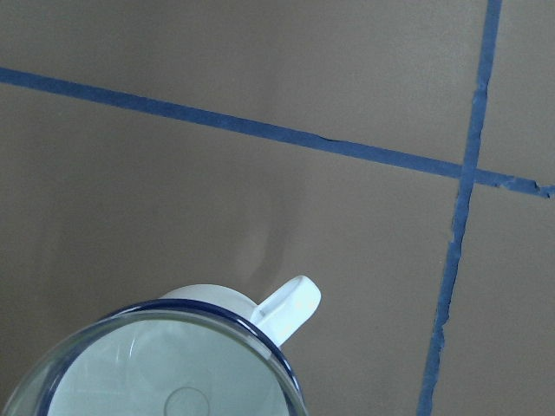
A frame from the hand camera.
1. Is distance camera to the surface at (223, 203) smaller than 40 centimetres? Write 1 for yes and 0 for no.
1
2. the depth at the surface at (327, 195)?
The surface at (327, 195) appears at a camera distance of 26.5 centimetres.
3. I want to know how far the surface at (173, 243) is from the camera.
In this image, the depth of the surface at (173, 243) is roughly 26.1 centimetres.
